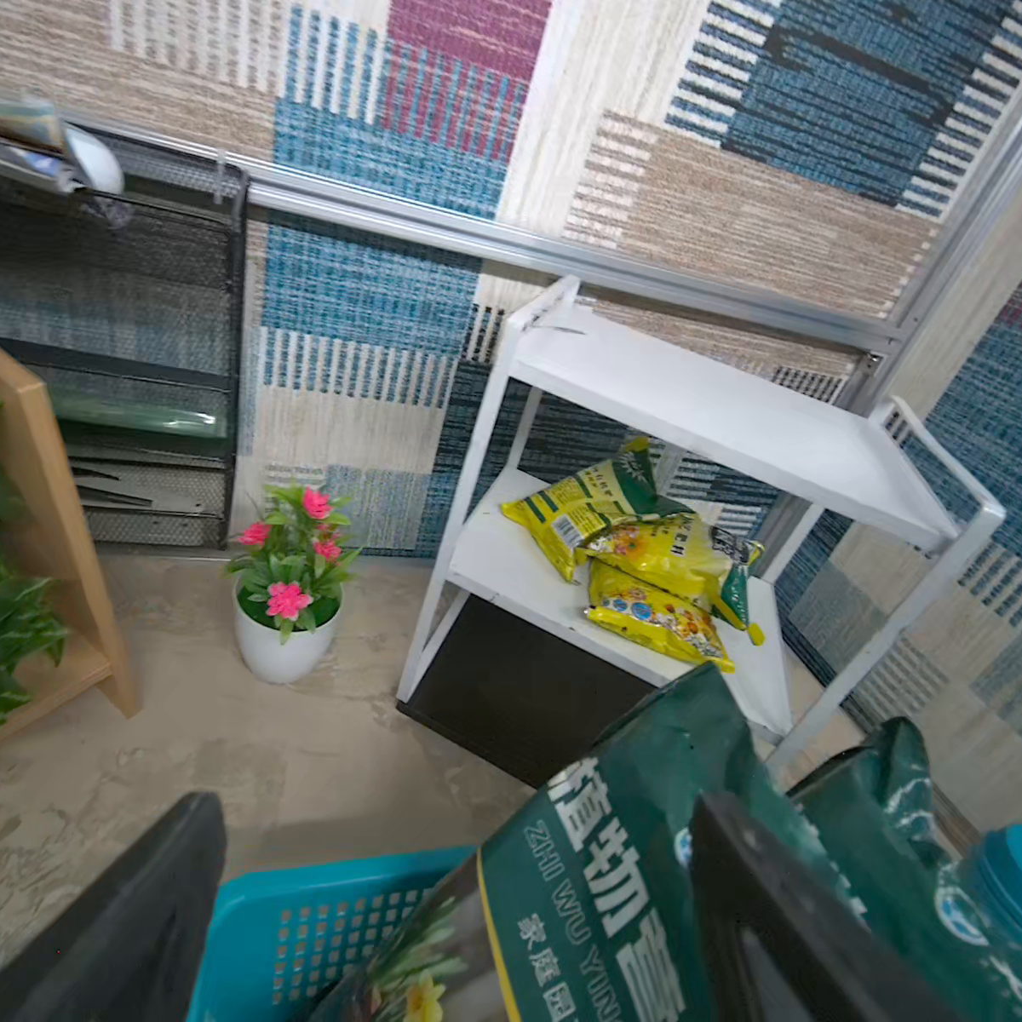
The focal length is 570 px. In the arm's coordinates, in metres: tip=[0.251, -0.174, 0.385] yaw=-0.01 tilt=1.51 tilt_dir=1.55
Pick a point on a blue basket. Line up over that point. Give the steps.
Blue basket: at (299, 924)
Going straight down, the gripper lands: below the picture
Error right in the picture ≈ -0.021 m
Error up in the picture ≈ 0.111 m
Picture right, in the arm's axes = (cos(yaw), sin(yaw)) = (cos(-0.01), sin(-0.01)) = (1.000, -0.010)
Picture up, in the arm's axes = (-sin(yaw), cos(yaw)) = (0.010, 1.000)
Move = error right × picture right + error up × picture up = -0.021 × (1.000, -0.010) + 0.111 × (0.010, 1.000) = (-0.020, 0.111) m
Target = tip + move = (0.251, -0.174) + (-0.020, 0.111) = (0.231, -0.063) m
Length of the move = √((-0.020)² + 0.111²) = 0.113 m
Lined up before moving (within 0.02 m)? 0.113 ≥ 0.02, so no
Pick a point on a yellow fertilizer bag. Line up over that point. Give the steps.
Yellow fertilizer bag: at (640, 611)
Going straight down, the gripper lands: below the picture
Error right in the picture ≈ 0.182 m
Error up in the picture ≈ 0.281 m
Picture right, in the arm's axes = (cos(yaw), sin(yaw)) = (cos(-0.01), sin(-0.01)) = (1.000, -0.010)
Picture up, in the arm's axes = (-sin(yaw), cos(yaw)) = (0.010, 1.000)
Move = error right × picture right + error up × picture up = 0.182 × (1.000, -0.010) + 0.281 × (0.010, 1.000) = (0.185, 0.279) m
Target = tip + move = (0.251, -0.174) + (0.185, 0.279) = (0.436, 0.105) m
Length of the move = √(0.185² + 0.279²) = 0.335 m
Lined up before moving (within 0.02 m)? 0.335 ≥ 0.02, so no
